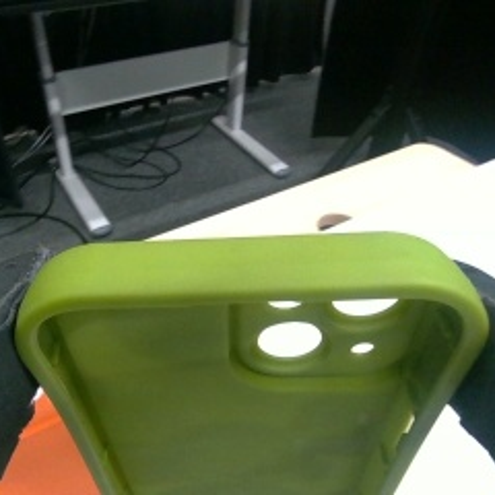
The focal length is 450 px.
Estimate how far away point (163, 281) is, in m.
0.069
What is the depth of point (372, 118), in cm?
157.2
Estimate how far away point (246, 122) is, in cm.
209.3
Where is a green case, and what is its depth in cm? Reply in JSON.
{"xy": [203, 415], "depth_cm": 9.7}
